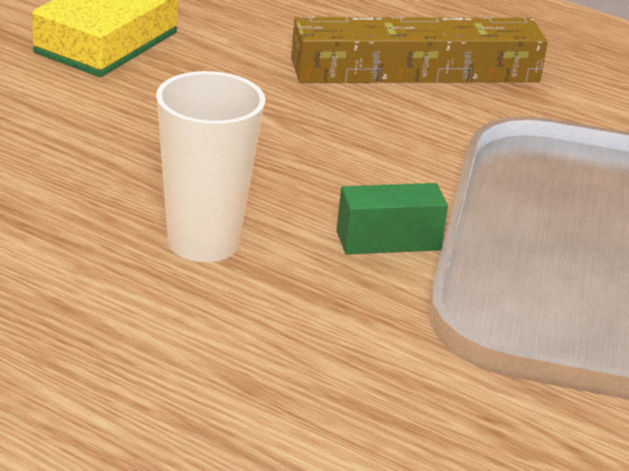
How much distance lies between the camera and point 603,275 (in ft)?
3.247

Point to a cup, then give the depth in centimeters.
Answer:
(207, 160), 91.9 centimeters

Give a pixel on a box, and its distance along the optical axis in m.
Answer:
(417,49), 1.184 m

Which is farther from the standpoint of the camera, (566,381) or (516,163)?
(516,163)

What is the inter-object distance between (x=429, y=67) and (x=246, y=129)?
1.035 feet

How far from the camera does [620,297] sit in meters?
0.970

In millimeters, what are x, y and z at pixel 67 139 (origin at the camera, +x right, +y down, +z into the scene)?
(-177, -69, 1083)

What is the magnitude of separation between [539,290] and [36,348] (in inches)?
12.55

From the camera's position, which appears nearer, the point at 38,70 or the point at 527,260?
the point at 527,260

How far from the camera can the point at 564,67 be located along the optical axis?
4.092 feet

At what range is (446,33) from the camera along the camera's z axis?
1.195m

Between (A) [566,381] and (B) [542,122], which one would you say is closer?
(A) [566,381]

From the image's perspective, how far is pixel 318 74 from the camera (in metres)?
1.182

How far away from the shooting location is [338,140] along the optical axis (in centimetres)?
111.4

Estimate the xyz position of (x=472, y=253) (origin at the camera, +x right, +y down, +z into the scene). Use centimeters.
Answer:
(10.4, 1.2, 99.8)

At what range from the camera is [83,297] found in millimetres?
927

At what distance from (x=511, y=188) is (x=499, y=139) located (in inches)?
2.76

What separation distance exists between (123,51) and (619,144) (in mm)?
386

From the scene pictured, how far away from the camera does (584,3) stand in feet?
9.382
